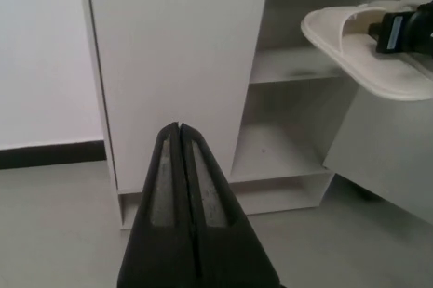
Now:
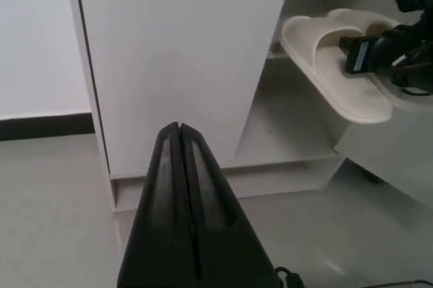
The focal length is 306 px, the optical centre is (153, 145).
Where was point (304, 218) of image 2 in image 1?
[301, 234]
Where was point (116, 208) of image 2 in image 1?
[123, 225]
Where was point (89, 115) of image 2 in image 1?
[101, 141]
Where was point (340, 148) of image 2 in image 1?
[328, 163]
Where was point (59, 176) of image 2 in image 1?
[70, 197]
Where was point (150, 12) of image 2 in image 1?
[152, 45]
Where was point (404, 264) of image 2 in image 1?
[401, 275]
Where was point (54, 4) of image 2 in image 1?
[71, 45]
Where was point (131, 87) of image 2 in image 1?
[137, 107]
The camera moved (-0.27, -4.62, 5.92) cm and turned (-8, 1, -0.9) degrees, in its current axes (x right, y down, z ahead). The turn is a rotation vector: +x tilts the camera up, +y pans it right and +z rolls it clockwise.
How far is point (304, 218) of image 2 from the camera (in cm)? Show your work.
In image 1: (301, 234)
Lens distortion: small
With the camera's turn undone = (301, 234) rotated by (8, -1, 0.9) degrees = (289, 191)
Parallax in y = 191 - 218 = -27 px
Pixels from centre = 191 - 145 = 46 px
Depth = (focal length * move down - pixels from centre * move ahead) / parallax = (306 * (-4.62) - 46 * 5.92) / (-27) = (-1413.72 - 272.32) / (-27) = -1686.04 / (-27) = 62.4 cm
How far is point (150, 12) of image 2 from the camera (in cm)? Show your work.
In image 1: (152, 45)
Lens distortion: small
With the camera's turn undone = (152, 45) rotated by (8, -1, 0.9) degrees = (148, -5)
Parallax in y = -5 - 12 = -17 px
Pixels from centre = -5 - 145 = -150 px
Depth = (focal length * move down - pixels from centre * move ahead) / parallax = (306 * (-4.62) - (-150) * 5.92) / (-17) = (-1413.72 - (-888)) / (-17) = -525.72 / (-17) = 30.9 cm
